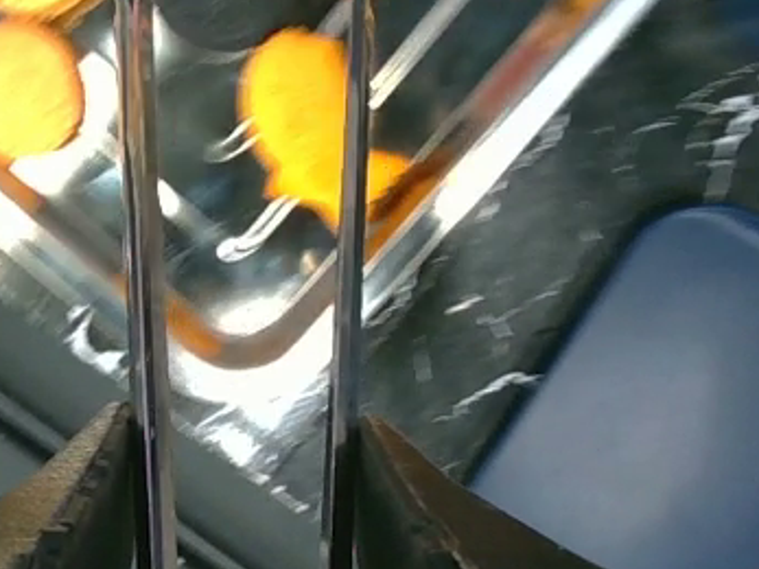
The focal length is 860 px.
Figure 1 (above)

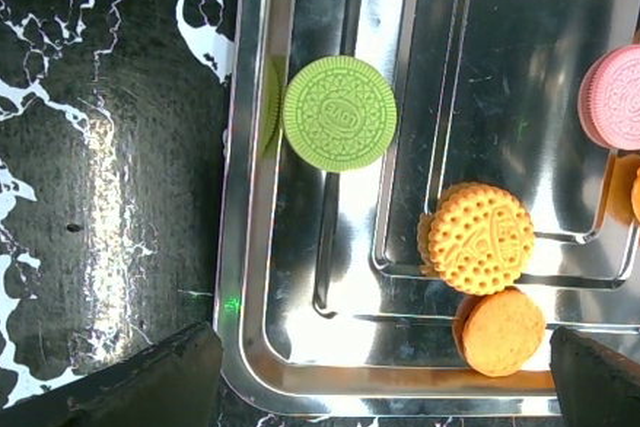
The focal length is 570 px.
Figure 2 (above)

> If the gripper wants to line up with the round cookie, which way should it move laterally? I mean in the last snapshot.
right
